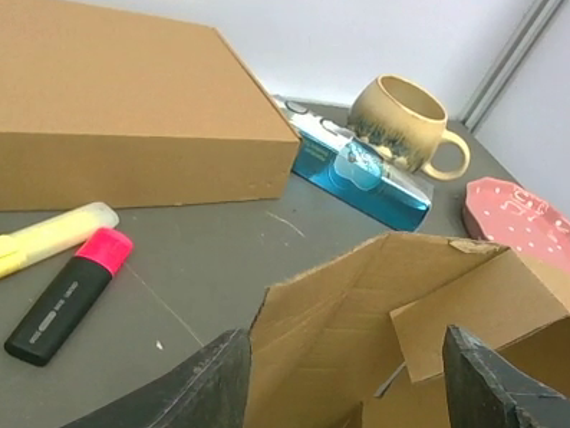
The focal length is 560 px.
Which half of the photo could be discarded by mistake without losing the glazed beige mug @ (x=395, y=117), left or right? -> left
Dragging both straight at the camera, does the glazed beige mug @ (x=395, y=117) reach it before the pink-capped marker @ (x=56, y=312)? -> no
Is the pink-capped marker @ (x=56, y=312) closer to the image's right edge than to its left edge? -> no
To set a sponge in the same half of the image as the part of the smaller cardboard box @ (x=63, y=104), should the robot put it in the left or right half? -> left
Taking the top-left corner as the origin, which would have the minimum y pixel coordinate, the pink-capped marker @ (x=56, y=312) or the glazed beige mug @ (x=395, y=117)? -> the glazed beige mug
